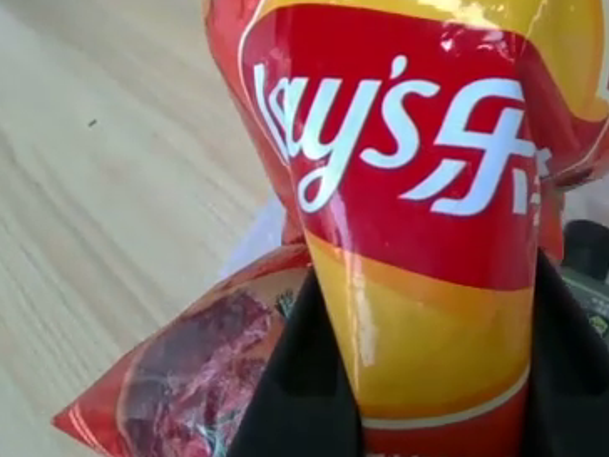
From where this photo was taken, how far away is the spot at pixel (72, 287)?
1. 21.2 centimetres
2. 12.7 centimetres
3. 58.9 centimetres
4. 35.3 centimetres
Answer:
4.
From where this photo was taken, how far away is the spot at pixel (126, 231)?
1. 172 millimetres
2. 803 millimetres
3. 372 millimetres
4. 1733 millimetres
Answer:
3.
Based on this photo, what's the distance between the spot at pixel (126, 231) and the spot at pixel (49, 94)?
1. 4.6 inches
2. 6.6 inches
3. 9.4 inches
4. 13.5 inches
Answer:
2.
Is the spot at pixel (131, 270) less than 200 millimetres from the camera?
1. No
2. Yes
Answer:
1.
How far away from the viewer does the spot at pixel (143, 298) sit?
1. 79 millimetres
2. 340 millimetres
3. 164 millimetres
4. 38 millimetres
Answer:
2.
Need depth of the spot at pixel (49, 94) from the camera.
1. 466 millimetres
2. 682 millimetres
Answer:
1.
